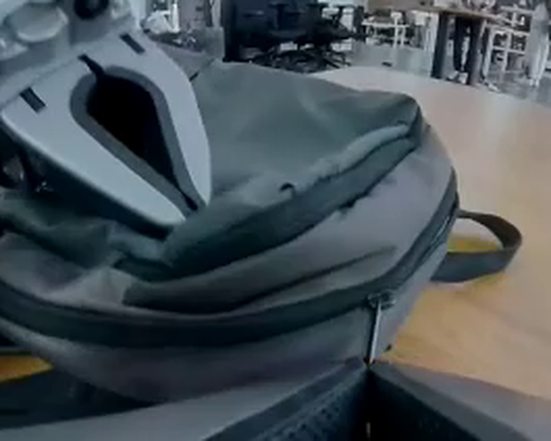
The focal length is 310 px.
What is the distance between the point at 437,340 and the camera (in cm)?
15.2

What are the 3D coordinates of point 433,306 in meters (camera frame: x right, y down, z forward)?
(0.094, 0.054, 0.171)

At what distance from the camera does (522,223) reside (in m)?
0.22

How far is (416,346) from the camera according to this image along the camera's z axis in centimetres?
15.3

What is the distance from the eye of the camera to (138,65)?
16.1cm

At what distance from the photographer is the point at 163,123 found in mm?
158

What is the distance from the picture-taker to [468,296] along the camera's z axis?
0.17 meters

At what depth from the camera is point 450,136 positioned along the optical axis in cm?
39.9

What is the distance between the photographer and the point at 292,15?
296.7 cm

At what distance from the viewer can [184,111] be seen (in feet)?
0.55
